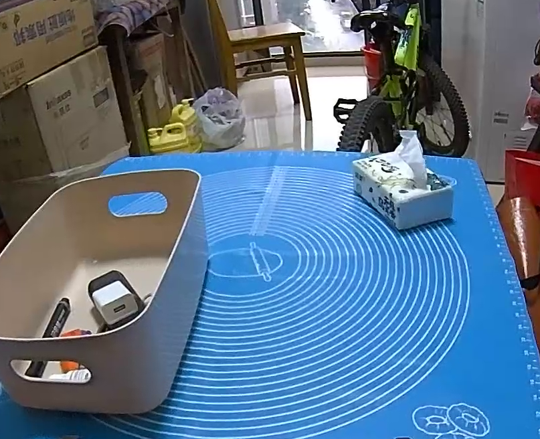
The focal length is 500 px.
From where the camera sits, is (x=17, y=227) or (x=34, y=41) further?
(x=17, y=227)

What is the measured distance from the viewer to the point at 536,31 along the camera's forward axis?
1383mm

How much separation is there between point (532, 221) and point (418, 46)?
0.824 metres

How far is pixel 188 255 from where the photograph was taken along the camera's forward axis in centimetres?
50.2

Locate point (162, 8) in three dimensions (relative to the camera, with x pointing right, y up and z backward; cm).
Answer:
(-38.3, 80.8, -173.2)

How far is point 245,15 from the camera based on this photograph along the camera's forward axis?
10.593ft

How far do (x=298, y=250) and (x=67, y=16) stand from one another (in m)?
1.036

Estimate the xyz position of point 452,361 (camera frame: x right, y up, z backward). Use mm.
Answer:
(181, -132, -455)

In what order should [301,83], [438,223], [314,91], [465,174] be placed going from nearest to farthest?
[438,223], [465,174], [301,83], [314,91]

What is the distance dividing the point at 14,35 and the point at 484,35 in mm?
1360

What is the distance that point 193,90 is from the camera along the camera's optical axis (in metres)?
2.304

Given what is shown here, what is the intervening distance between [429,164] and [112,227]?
1.734 feet

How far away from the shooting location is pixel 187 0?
2177mm

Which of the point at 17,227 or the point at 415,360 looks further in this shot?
the point at 17,227

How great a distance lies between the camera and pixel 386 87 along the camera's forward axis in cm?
125.9

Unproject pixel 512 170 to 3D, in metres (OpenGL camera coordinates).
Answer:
(0.649, 0.158, -1.243)

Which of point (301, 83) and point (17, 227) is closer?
point (17, 227)

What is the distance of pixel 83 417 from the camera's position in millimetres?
433

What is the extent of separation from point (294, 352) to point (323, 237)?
0.212 metres

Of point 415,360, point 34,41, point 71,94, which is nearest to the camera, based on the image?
point 415,360

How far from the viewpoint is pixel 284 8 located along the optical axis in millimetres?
3281

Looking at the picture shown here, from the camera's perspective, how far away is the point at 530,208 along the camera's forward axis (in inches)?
34.18

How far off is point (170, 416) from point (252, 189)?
445 mm
